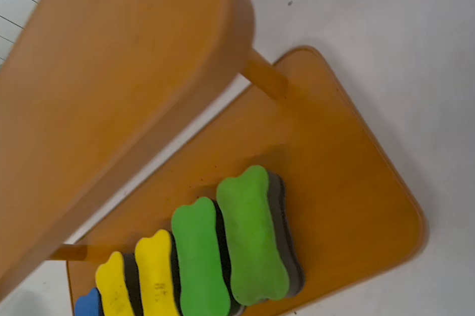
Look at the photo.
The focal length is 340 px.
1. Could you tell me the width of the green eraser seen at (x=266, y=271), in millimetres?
36
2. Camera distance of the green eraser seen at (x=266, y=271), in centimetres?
18.2
